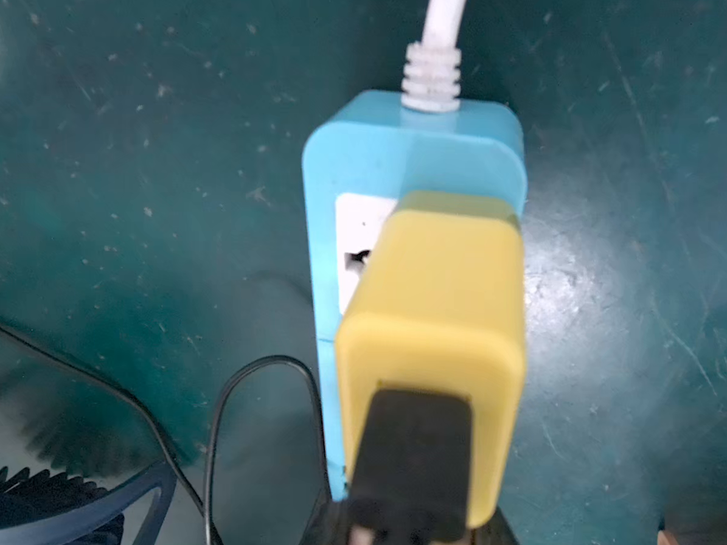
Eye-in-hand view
I'd like to know how much farther the spot at pixel column 61, row 104 is than the spot at pixel column 354, row 158 from where the camera is.
=> approx. 4.8 centimetres
I'd like to know how much farther the spot at pixel column 182, row 261 is than the spot at pixel column 173, row 86 from where the camera is.
=> approx. 2.9 centimetres
I'd like to know how much farther the spot at pixel column 536, row 474 is than the spot at pixel column 654, row 20 from where the camera is.
=> approx. 7.5 centimetres
How far away does the spot at pixel column 103, row 107 sit from the point where this was shot?
=> approx. 13.5 centimetres
